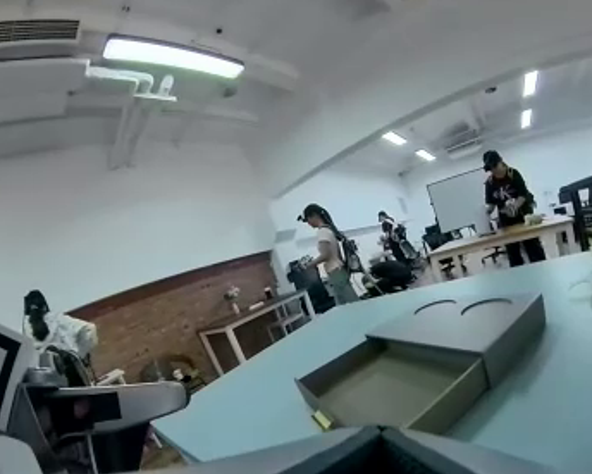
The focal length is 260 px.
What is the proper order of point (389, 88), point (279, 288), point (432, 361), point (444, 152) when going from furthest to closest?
1. point (444, 152)
2. point (279, 288)
3. point (389, 88)
4. point (432, 361)

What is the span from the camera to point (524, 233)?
1.368 meters

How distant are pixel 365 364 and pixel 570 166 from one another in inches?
248.26

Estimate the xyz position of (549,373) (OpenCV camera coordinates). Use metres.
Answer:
(0.256, 0.130, 0.157)

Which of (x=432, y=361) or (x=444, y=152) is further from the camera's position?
(x=444, y=152)

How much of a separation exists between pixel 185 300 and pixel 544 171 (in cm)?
666.1

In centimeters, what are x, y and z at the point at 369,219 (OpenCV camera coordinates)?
(155.3, -41.1, 559.5)

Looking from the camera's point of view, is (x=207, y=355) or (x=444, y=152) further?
(x=444, y=152)

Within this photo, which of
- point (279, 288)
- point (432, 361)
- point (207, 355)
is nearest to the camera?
point (432, 361)

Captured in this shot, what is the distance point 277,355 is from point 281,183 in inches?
129.07

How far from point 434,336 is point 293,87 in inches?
142.31

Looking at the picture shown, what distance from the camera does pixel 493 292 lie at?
0.468 meters

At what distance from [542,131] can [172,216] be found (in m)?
6.602

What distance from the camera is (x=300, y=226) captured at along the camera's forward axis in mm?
4363

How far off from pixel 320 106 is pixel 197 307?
2.765 meters

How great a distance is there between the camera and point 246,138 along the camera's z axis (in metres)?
4.188

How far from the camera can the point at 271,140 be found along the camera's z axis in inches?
151.72

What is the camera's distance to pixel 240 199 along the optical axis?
3.817 m

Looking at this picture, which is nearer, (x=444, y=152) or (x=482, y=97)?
(x=482, y=97)

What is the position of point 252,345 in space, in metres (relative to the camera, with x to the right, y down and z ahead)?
(-0.605, 1.325, 3.182)

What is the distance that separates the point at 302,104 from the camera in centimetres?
339.0

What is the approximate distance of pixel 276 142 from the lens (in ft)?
12.422

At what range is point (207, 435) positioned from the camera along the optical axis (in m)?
0.357
